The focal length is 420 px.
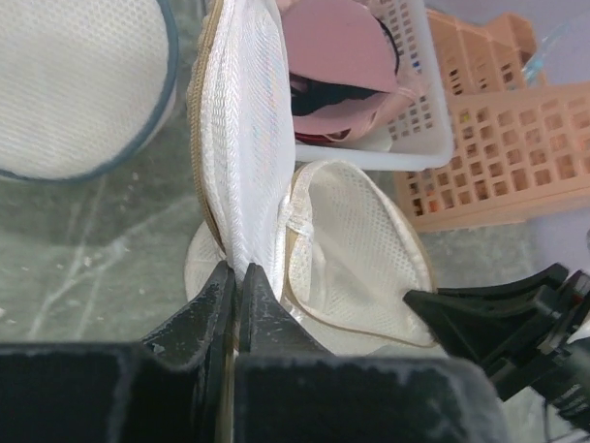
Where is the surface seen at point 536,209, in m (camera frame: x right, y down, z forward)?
(0.263, -0.013, 0.478)

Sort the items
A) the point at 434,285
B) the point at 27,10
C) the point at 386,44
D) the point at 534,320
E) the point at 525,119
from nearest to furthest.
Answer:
1. the point at 27,10
2. the point at 534,320
3. the point at 434,285
4. the point at 386,44
5. the point at 525,119

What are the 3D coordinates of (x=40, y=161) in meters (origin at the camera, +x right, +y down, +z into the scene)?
(-0.147, -0.035, 0.229)

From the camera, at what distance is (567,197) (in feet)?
1.335

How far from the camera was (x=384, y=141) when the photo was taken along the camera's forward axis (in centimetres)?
45.5

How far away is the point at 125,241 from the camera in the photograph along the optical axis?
332 mm

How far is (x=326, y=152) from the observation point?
0.344m

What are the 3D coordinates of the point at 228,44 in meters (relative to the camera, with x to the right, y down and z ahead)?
(-0.021, -0.055, 0.128)

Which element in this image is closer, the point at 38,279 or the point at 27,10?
the point at 27,10

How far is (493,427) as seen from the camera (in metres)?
0.032

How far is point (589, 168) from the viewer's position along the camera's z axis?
1.287 feet

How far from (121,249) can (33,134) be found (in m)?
0.124

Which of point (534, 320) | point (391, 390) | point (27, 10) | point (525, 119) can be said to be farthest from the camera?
point (525, 119)

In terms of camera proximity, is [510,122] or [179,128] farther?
[510,122]

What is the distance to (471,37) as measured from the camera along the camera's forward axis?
596 mm

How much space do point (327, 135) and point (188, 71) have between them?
151mm

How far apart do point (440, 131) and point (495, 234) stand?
0.300 m

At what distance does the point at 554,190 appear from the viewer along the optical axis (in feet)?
1.362

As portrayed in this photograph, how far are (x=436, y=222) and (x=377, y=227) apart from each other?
207mm

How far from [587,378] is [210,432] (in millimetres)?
303

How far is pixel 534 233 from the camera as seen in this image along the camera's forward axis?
2.534 ft

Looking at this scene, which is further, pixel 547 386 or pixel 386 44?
pixel 386 44

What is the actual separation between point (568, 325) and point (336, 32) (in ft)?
0.928
